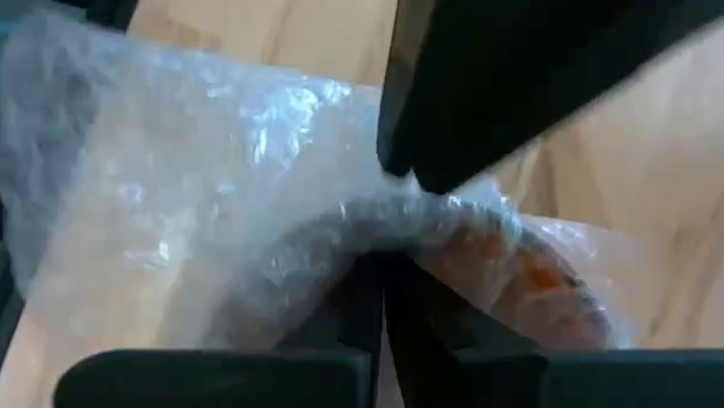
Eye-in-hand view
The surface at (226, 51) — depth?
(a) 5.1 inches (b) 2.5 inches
(a) 5.1 inches
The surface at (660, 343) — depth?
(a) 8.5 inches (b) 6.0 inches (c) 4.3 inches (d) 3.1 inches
(b) 6.0 inches
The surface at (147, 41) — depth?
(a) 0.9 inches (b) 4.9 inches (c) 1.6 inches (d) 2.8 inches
(b) 4.9 inches
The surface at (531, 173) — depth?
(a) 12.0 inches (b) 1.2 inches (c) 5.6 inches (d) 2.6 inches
(c) 5.6 inches
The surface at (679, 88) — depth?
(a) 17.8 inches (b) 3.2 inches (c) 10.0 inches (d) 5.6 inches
(d) 5.6 inches
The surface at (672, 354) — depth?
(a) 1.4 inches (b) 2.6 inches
(a) 1.4 inches
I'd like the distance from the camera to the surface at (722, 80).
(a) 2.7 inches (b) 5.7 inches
(b) 5.7 inches
